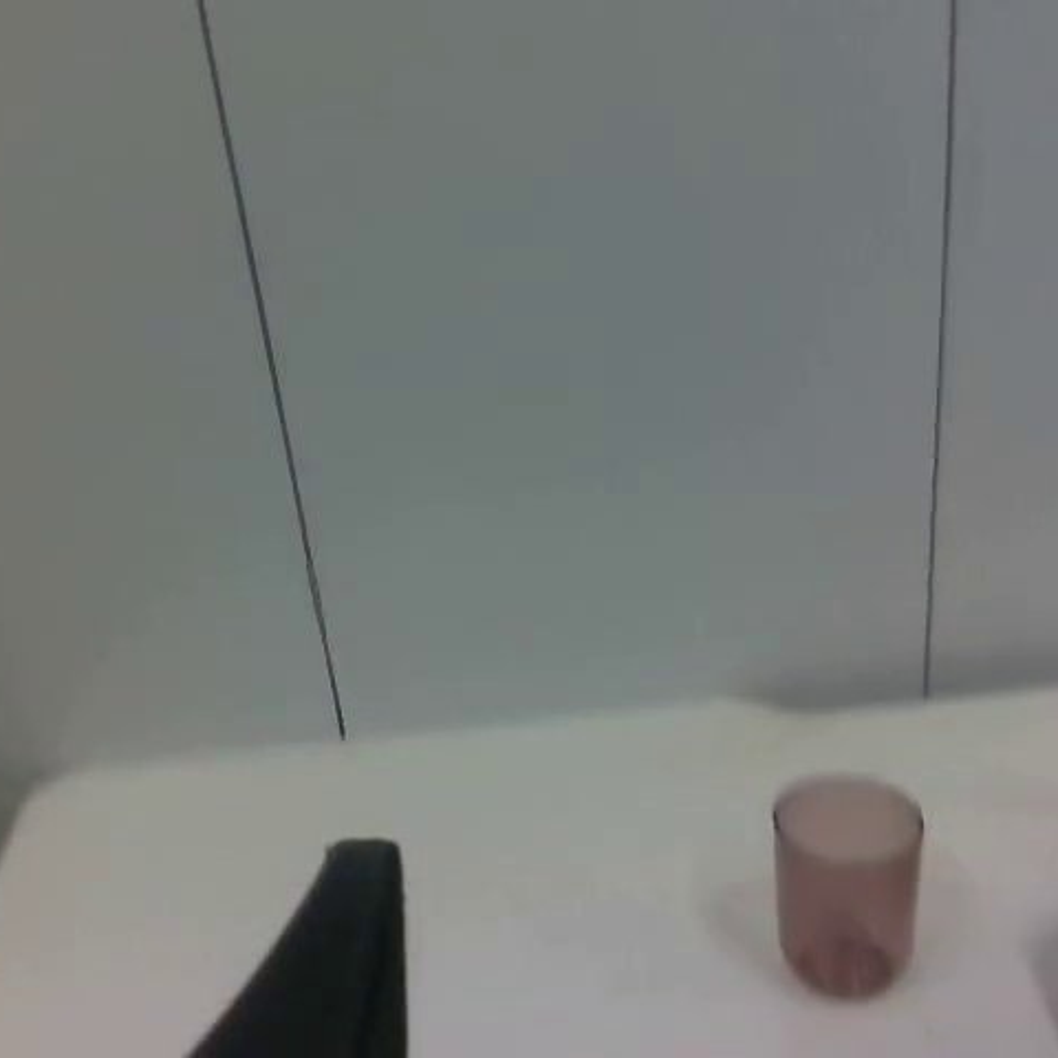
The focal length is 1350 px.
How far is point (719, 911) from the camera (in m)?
0.745
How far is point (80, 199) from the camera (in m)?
0.761
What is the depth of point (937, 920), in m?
0.721
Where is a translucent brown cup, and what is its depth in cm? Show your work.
Position in the image: (847, 827)
Edges: (848, 776), (848, 997)
Size in pixels = 997 - 776 = 221 px
Real size ≈ 10.7 cm
Depth = focal length × real size / size in pixels = 1350 × 10.7 / 221 = 65.4 cm
